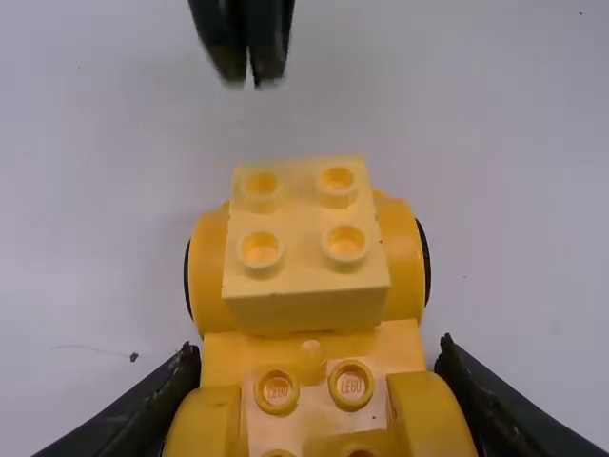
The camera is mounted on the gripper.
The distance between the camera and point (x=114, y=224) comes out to 5.2 inches.
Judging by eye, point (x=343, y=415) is 3.1 inches from the camera.
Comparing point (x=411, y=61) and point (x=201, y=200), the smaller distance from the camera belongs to point (x=201, y=200).
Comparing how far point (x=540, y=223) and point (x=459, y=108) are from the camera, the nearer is point (x=540, y=223).
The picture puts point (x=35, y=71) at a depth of 7.2 inches.
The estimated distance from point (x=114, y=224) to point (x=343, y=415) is 4.1 inches.
